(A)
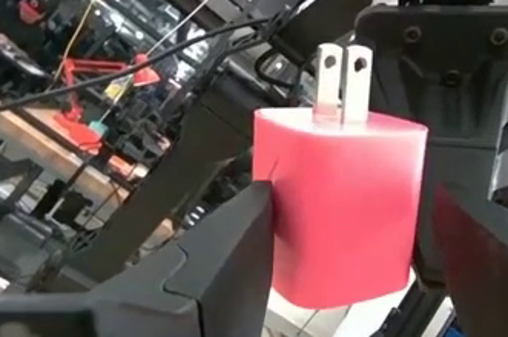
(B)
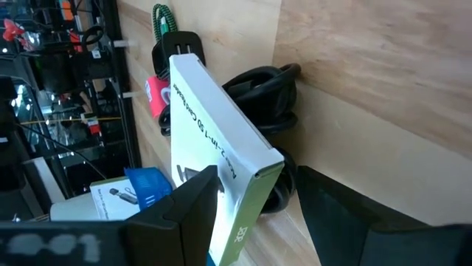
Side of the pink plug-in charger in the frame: left.
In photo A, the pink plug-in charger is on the right.
